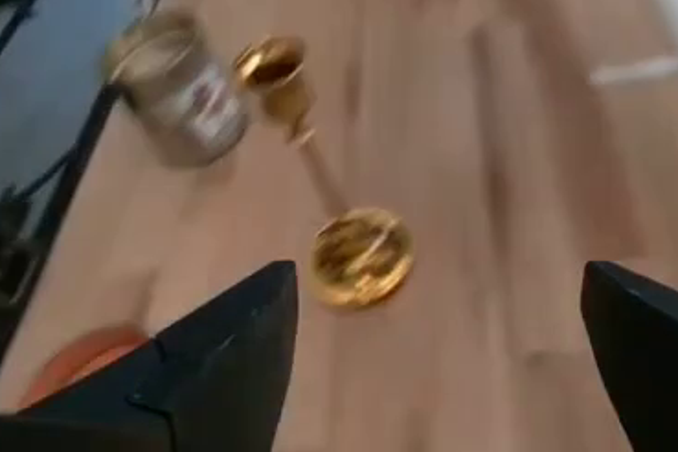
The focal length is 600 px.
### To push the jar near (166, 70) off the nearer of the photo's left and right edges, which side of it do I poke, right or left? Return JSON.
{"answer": "right"}

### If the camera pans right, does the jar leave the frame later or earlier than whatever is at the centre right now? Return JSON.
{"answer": "earlier"}

